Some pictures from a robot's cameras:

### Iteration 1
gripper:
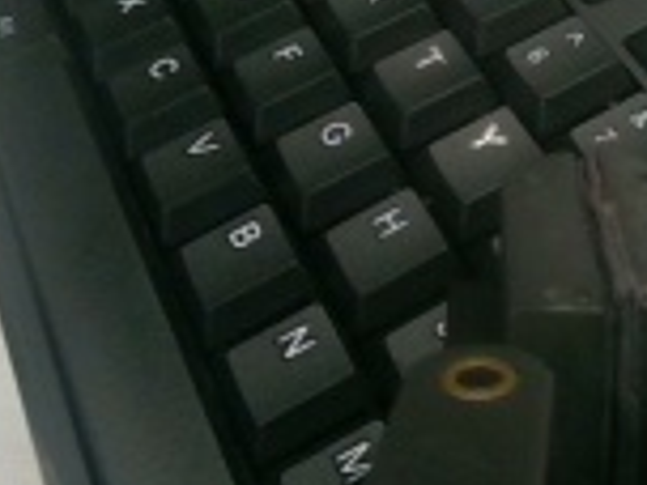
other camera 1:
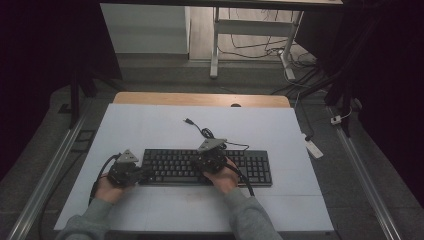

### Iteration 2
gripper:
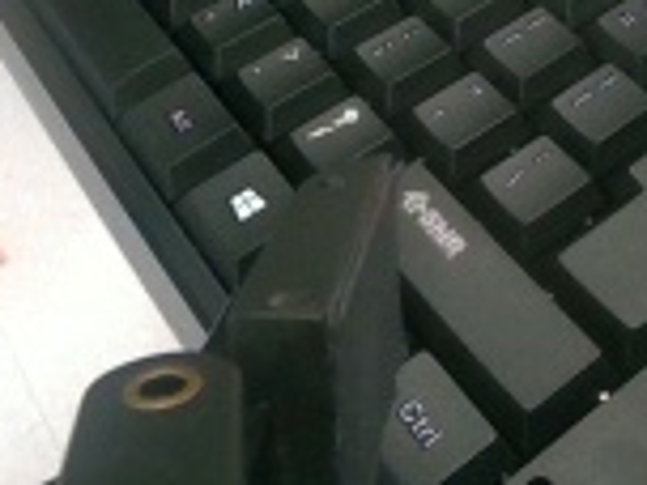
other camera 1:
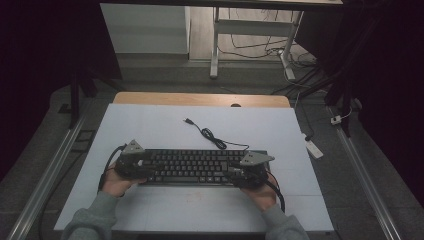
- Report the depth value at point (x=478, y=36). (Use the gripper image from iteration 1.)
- 14.7 centimeters

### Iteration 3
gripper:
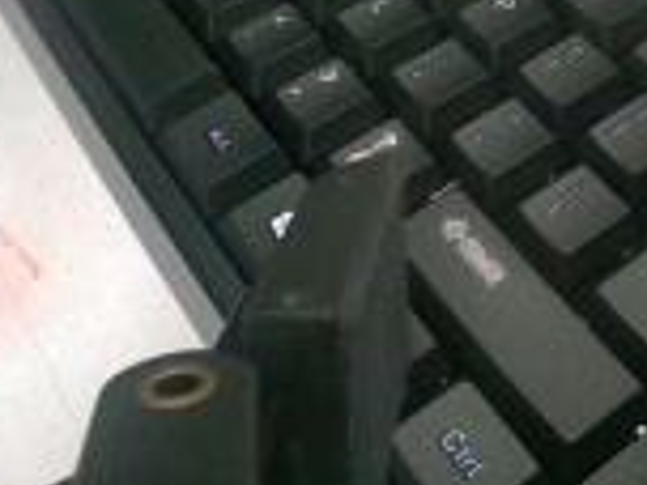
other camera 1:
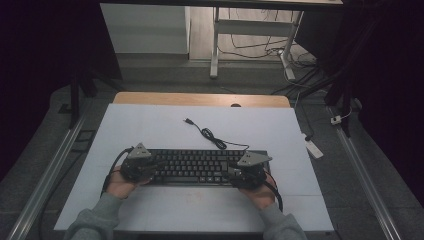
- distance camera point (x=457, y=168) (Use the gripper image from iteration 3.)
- 15.7 centimeters
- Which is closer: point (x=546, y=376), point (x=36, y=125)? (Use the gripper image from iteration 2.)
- point (x=546, y=376)
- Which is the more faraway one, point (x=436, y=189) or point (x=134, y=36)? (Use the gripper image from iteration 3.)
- point (x=134, y=36)
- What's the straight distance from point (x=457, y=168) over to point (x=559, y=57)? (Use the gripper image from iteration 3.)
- 2.9 centimeters
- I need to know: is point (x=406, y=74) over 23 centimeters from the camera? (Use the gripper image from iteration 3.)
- no
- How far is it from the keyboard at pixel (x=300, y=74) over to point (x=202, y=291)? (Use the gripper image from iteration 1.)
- 3.9 centimeters
